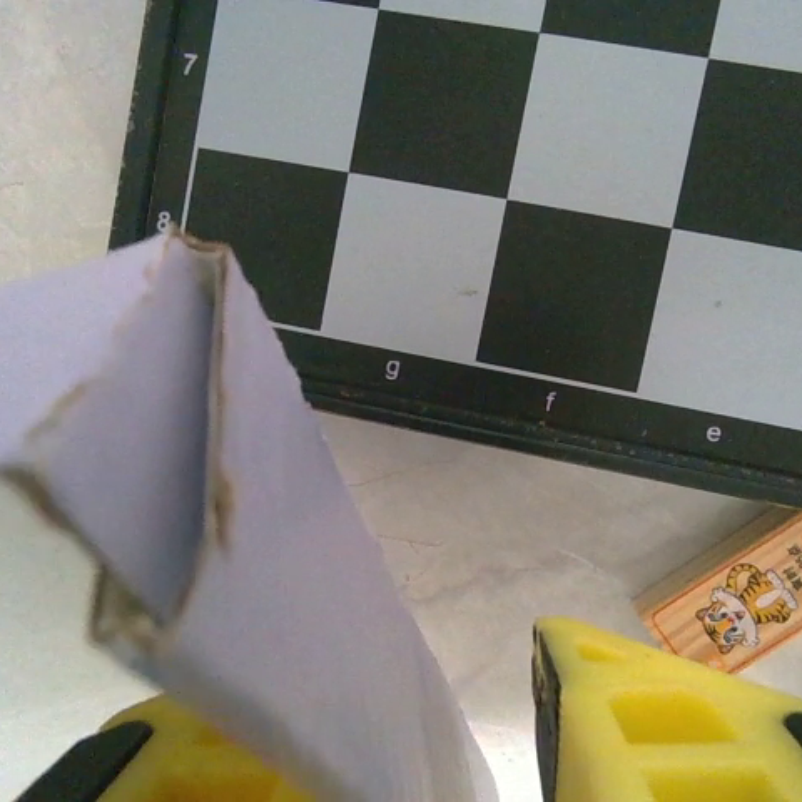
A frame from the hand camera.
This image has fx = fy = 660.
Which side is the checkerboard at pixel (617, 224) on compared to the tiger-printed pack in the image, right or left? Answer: left
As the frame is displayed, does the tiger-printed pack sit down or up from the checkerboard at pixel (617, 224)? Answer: down
